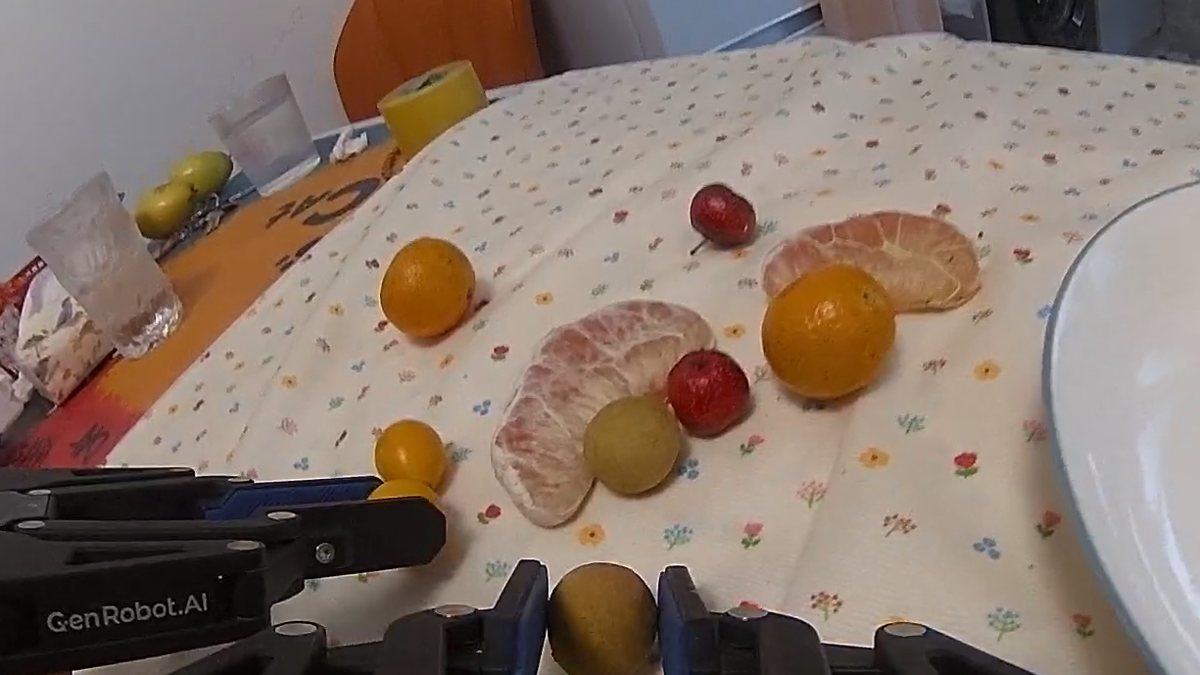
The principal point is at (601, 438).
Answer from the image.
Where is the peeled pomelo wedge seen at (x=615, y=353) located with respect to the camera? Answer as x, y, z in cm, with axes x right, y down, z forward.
(0.3, -1.7, 23.2)

